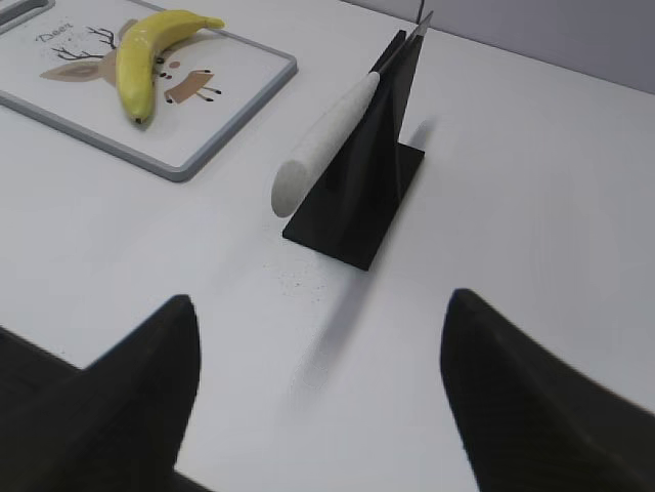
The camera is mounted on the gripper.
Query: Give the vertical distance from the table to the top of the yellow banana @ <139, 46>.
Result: 4.4cm
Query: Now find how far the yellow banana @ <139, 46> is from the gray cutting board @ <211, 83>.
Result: 7.6cm
